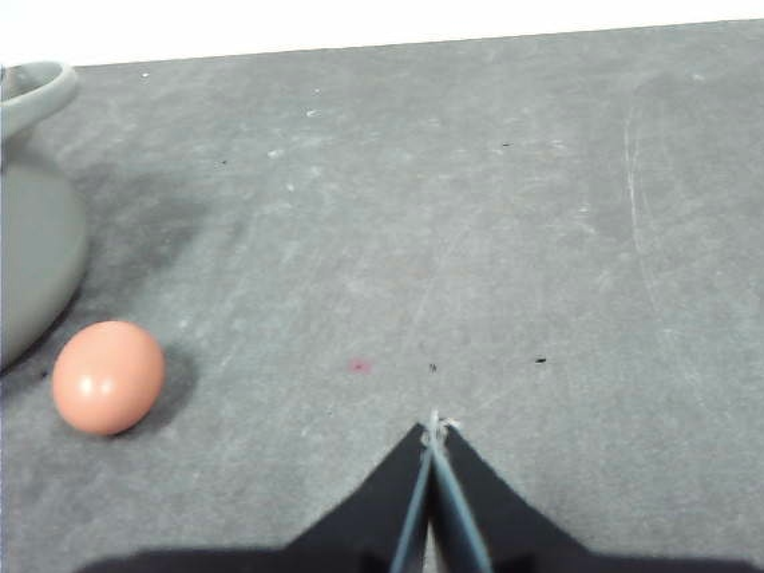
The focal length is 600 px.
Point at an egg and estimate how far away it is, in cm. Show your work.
Location: (109, 376)
Edge pixels: (81, 429), (134, 324)
Apparent span = √((134 − 81)² + (429 − 324)²) = 118 px
True span ≈ 5.1 cm
Distance from the camera = focal length × true span / apparent span = 600 × 5.1 / 118 = 25.9 cm
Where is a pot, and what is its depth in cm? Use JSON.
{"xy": [34, 255], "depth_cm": 29.1}
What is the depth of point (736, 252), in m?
0.34
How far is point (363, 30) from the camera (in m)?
0.69
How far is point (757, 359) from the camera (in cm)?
28.0
